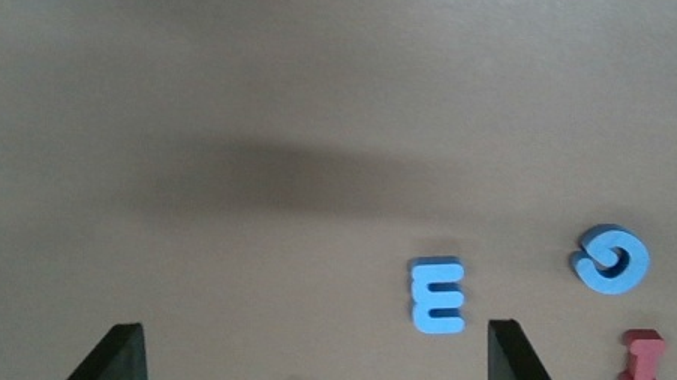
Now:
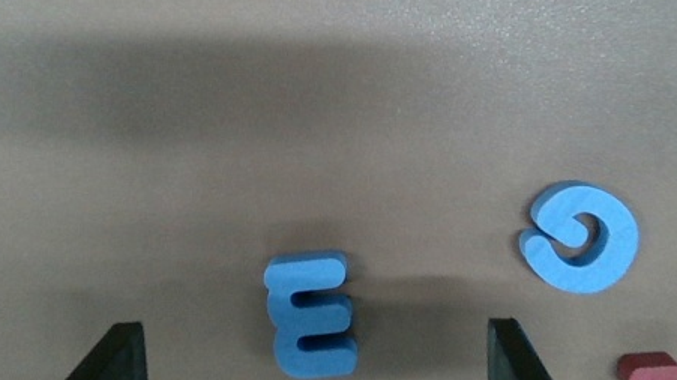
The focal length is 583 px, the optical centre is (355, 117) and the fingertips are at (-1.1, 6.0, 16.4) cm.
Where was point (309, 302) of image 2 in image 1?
[439, 288]
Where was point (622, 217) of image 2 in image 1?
[640, 251]
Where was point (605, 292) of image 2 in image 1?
[623, 294]
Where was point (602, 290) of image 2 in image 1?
[621, 293]
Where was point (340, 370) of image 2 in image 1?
[453, 329]
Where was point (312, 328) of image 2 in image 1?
[439, 304]
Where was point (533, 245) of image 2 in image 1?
[582, 263]
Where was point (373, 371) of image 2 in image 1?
[472, 331]
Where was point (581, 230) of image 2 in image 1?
[613, 257]
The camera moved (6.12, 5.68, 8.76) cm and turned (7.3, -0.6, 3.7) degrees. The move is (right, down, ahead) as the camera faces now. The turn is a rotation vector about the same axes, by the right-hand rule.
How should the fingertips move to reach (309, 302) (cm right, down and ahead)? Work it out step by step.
Match in image 1: (439, 288)
Lens distortion: small
With the camera's turn undone = (439, 288) rotated by (-7.3, 0.6, -3.7) degrees = (463, 366)
Disparity in x = 463 - 309 = 154 px
Pixels from centre = 463 - 355 = 108 px
Depth = (focal length · move right - pixels from centre · move ahead) / disparity = (583 · 6.12 - 108 · 8.76) / 154 = (3567.96 - 946.08) / 154 = 2621.88 / 154 = 17.0 cm
Right of the camera = (x - centre x) · depth / focal length = (309 - 355) · 17.0 / 583 = -1.3 cm
Down from the camera = (y - centre y) · depth / focal length = (302 - 117) · 17.0 / 583 = 5.4 cm
From the fingertips = (right, down, depth) - fingertips = (-1.3, 5.4, 17.0) - (-1.1, 6.0, 16.4) = (-0.2, -0.6, 0.6) cm
If I closed now, would that point be between the fingertips? maybe
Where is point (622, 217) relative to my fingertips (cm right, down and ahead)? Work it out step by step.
Match in image 1: (640, 251)
Lens distortion: small
With the camera's turn undone = (640, 251) rotated by (-7.3, 0.6, -3.7) degrees = (669, 313)
Disparity in y = 313 - 217 = 96 px
Pixels from centre = 313 - 117 = 196 px
Depth = (focal length · move down - pixels from centre · move ahead) / disparity = (583 · 5.68 - 196 · 8.76) / 96 = (3311.44 - 1716.96) / 96 = 1594.48 / 96 = 16.6 cm
Right of the camera = (x - centre x) · depth / focal length = (622 - 355) · 16.6 / 583 = 7.6 cm
Down from the camera = (y - centre y) · depth / focal length = (217 - 117) · 16.6 / 583 = 2.8 cm
From the fingertips = (right, down, depth) - fingertips = (7.6, 2.8, 16.6) - (-1.1, 6.0, 16.4) = (8.7, -3.2, 0.2) cm
If I closed now, would that point be between the fingertips? no
